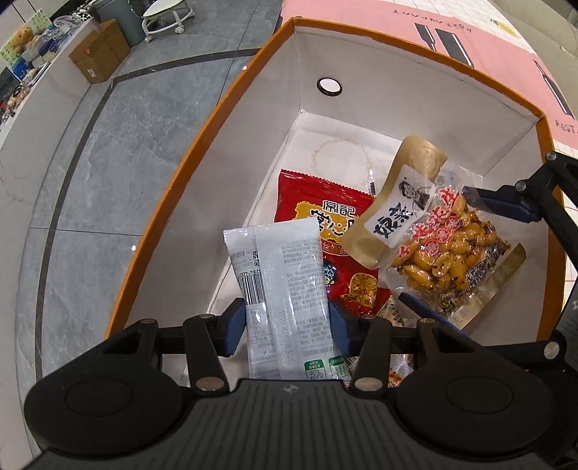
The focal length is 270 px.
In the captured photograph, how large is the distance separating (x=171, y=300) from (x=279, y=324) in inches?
2.52

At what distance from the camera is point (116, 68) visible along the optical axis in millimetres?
942

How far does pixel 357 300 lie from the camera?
17.0 centimetres

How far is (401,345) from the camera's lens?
0.085 metres

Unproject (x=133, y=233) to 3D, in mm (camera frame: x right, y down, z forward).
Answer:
(-452, -24, 685)

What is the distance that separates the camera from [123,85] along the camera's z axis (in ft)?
2.903

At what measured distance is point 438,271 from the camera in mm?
133

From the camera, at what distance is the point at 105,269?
2.172 feet

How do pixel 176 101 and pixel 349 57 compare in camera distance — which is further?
pixel 176 101

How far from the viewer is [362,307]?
17.0cm

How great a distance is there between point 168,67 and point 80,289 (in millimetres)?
928

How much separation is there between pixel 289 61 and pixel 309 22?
3.7cm

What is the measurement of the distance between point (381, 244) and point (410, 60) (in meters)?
0.139

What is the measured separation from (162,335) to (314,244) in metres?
0.093

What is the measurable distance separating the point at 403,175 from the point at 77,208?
101.3 centimetres

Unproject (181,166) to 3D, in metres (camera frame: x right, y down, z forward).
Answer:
(-0.051, -0.035, 0.115)

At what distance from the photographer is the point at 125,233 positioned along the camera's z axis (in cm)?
68.7

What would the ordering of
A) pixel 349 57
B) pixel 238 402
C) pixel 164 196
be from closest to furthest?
pixel 238 402
pixel 164 196
pixel 349 57

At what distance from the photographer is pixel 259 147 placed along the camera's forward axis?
0.195 metres

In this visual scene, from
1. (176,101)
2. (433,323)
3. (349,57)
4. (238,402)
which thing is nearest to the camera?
(238,402)

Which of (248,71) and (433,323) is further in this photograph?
(248,71)

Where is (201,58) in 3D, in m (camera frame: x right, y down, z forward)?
(-0.366, -0.747, 0.873)

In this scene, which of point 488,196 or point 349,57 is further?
point 349,57
